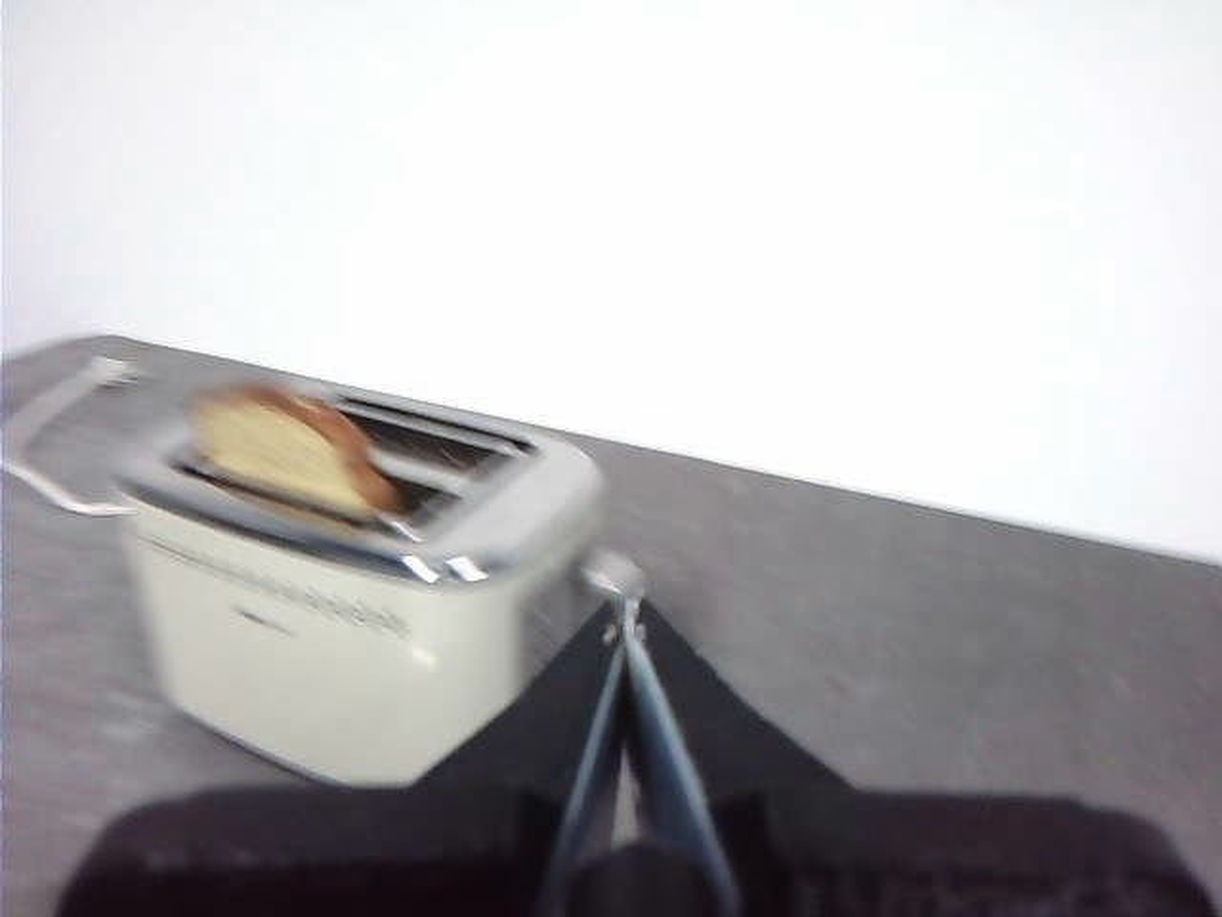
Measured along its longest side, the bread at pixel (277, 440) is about 101 millimeters.
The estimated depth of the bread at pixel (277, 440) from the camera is 419 millimeters.
